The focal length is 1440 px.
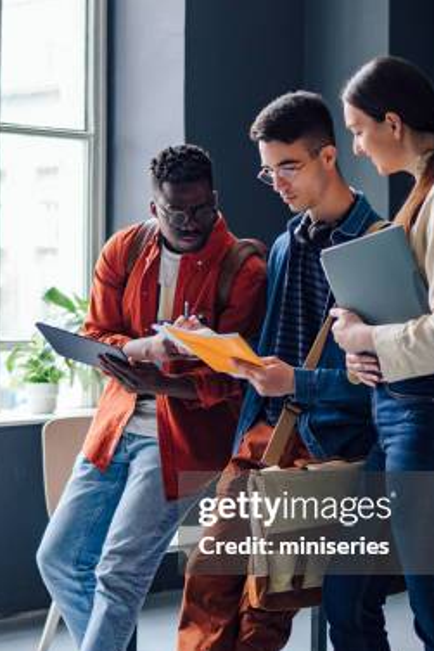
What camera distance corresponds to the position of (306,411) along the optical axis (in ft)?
10.2

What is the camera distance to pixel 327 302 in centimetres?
318

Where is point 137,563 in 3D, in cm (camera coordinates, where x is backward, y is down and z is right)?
(-350, 58, -19)

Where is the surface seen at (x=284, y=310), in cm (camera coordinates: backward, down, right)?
(-324, -3, 15)

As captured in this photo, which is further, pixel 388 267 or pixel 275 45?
pixel 275 45

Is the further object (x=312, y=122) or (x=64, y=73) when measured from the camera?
(x=64, y=73)

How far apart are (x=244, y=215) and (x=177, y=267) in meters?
2.30

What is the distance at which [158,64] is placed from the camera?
5759 mm

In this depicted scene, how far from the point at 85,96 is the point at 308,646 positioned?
8.08 feet

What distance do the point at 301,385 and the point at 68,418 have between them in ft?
5.69

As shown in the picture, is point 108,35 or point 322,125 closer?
point 322,125

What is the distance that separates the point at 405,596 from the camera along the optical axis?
570cm

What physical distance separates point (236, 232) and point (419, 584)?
3.15m

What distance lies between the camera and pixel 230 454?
3.57 meters

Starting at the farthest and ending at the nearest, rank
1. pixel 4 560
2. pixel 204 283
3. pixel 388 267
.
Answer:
pixel 4 560 → pixel 204 283 → pixel 388 267

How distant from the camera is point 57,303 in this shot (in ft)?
18.5

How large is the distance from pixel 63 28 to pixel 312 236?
2979mm

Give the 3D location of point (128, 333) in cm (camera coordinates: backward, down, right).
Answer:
(-372, 2, -23)

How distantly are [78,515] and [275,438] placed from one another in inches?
30.3

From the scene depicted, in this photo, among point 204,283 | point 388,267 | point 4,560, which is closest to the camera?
point 388,267

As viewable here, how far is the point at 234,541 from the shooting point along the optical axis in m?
3.18

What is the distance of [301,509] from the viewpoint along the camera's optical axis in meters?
3.02

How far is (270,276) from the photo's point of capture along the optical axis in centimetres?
333
